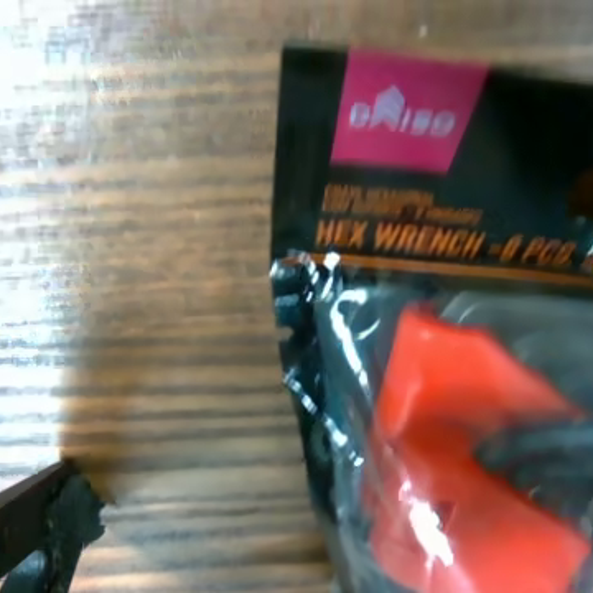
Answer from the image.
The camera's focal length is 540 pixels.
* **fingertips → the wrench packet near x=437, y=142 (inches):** 2.4
